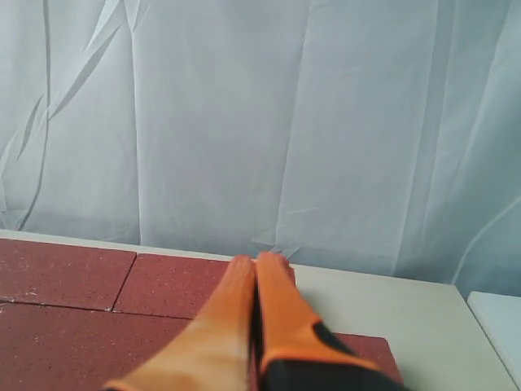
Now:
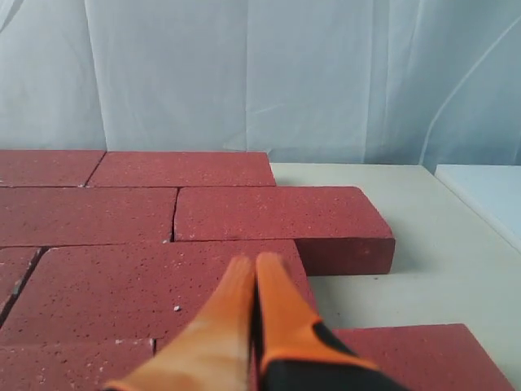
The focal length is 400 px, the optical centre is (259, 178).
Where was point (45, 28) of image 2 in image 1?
[93, 119]
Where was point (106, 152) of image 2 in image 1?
[137, 255]
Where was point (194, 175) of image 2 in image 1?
hidden
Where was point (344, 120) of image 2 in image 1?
[379, 230]
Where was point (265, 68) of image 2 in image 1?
[303, 174]
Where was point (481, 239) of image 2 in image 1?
out of view
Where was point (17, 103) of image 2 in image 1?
[59, 181]
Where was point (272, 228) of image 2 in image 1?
out of view
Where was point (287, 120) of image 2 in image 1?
[320, 224]
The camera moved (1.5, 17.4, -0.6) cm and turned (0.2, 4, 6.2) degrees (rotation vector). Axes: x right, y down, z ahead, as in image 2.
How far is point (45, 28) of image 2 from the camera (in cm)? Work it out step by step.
In image 1: (93, 119)
Lens distortion: small
With the camera's turn undone = (93, 119) rotated by (-0.2, -4, -6.2) degrees = (54, 139)
Parallax in y = 139 − 28 = 111 px
Pixels from centre = 139 − 178 = -39 px
Depth = (focal length × move down − pixels from centre × move ahead) / parallax = (400 × 17.4 − (-39) × (-0.6)) / 111 = (6960 − 23.4) / 111 = 6936.6 / 111 = 62.5 cm
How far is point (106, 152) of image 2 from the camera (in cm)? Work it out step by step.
In image 1: (137, 255)
Lens distortion: small
With the camera's turn undone = (137, 255) rotated by (-0.2, -4, -6.2) degrees = (115, 273)
Parallax in y = 273 − 152 = 121 px
Pixels from centre = 273 − 178 = 95 px
Depth = (focal length × move down − pixels from centre × move ahead) / parallax = (400 × 17.4 − 95 × (-0.6)) / 121 = (6960 − (-57)) / 121 = 7017 / 121 = 58.0 cm
